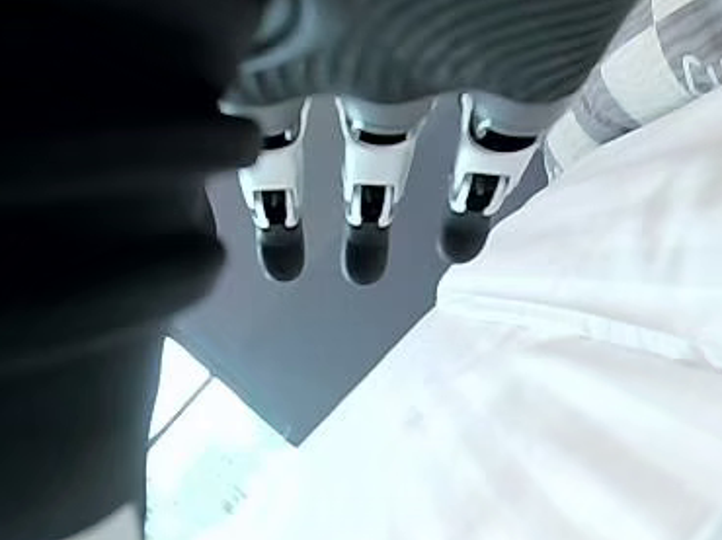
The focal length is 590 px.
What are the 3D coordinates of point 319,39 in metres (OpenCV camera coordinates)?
(-0.006, -0.029, 0.080)

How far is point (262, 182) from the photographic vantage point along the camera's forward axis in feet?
0.58

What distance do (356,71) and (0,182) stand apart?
54mm

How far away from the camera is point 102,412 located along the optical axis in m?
0.06

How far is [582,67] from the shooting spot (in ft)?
0.33

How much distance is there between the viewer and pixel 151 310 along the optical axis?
0.06 metres

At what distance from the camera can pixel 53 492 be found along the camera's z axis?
0.06 meters

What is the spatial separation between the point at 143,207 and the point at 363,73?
0.04m

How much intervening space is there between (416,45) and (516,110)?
4.4 centimetres

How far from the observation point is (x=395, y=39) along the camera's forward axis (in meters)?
0.08

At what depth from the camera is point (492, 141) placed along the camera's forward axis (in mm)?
165

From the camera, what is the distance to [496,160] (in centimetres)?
17.0

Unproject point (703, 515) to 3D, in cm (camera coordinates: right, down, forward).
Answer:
(14.9, 10.8, 26.7)

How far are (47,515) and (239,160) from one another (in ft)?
0.15

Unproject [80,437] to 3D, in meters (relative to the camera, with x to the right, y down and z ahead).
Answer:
(-0.030, 0.018, 0.059)

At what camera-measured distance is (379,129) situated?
145 mm

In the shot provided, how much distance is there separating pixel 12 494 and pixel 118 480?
0.038ft
